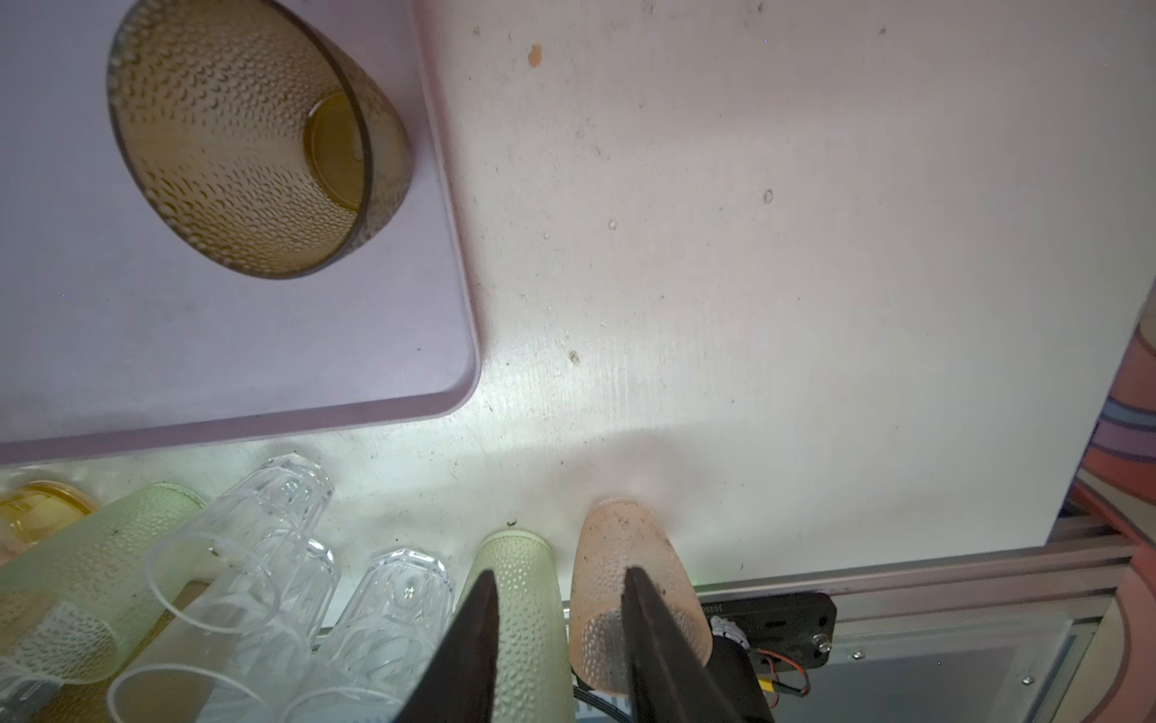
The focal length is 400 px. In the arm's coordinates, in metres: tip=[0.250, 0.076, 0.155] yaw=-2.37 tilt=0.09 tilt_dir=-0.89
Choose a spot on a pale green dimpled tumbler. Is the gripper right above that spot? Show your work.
Pale green dimpled tumbler: pixel (531, 688)
Spot straight below the gripper: (561, 355)
Gap right in the image ≈ -0.014 m
Gap up in the image ≈ -0.123 m
Image right, in the arm's axes = (cos(yaw), sin(yaw)) = (cos(-2.37), sin(-2.37)) = (-0.717, -0.697)
Image up, in the arm's axes = (-sin(yaw), cos(yaw)) = (0.697, -0.717)
Move = gap right × image right + gap up × image up = -0.014 × (-0.717, -0.697) + (-0.123) × (0.697, -0.717) = (-0.076, 0.098) m
Target = tip + move = (0.250, 0.076) + (-0.076, 0.098) = (0.174, 0.174) m
Distance to move = √((-0.076)² + 0.098²) = 0.124 m
Lined up (within 0.02 m)? 0.124 ≥ 0.02, so no
